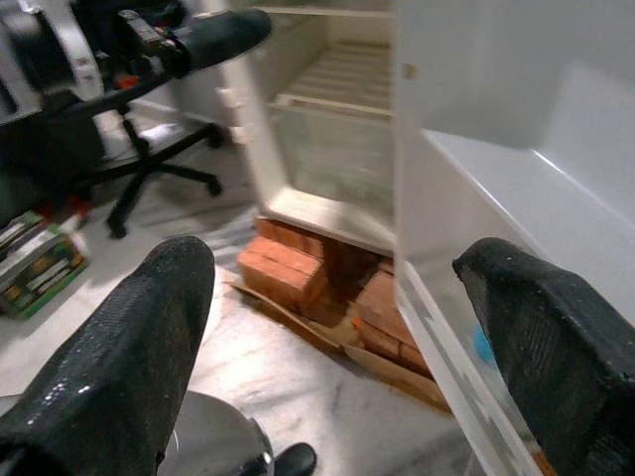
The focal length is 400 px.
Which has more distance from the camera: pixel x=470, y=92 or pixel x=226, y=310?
For pixel x=226, y=310 versus pixel x=470, y=92, the deeper object is pixel x=226, y=310.
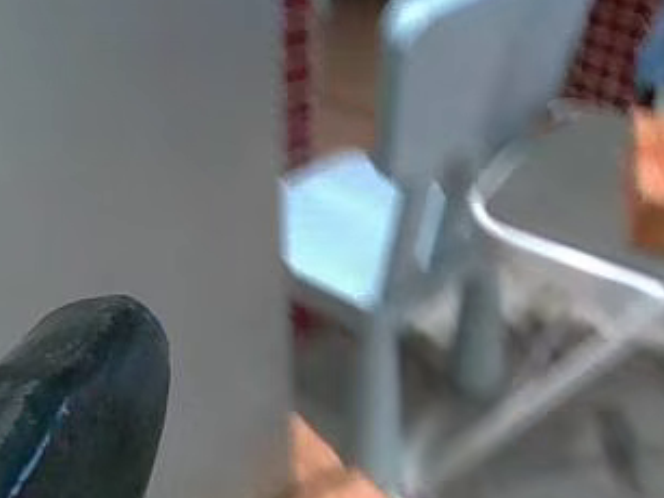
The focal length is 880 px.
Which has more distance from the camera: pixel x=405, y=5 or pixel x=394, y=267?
For pixel x=394, y=267 versus pixel x=405, y=5, the deeper object is pixel x=394, y=267.
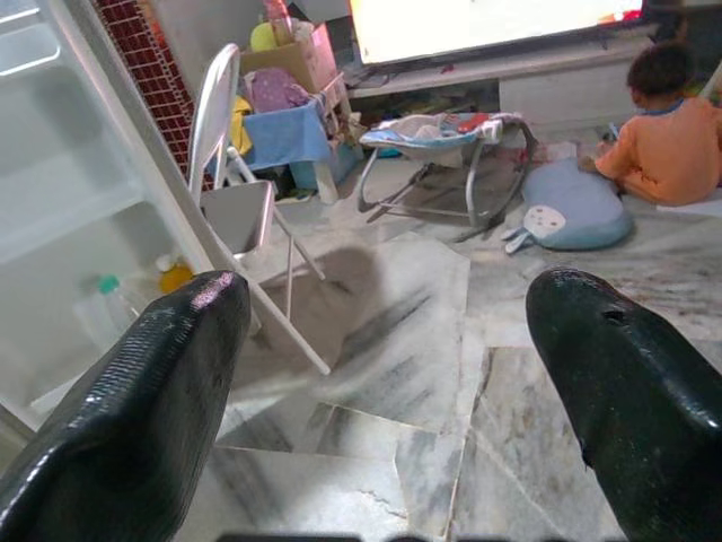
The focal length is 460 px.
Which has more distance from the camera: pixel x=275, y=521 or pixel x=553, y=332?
For pixel x=553, y=332 versus pixel x=275, y=521, the deeper object is pixel x=275, y=521.
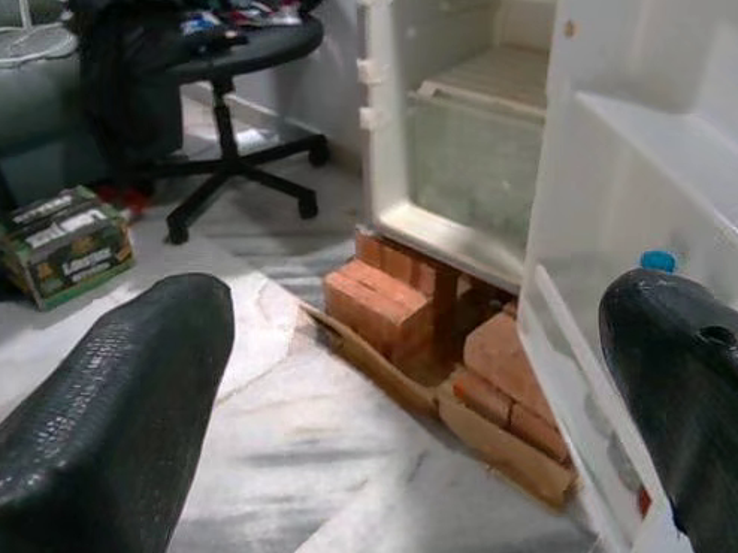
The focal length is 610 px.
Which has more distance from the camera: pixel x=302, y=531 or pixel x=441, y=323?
For pixel x=441, y=323 versus pixel x=302, y=531, the deeper object is pixel x=441, y=323.
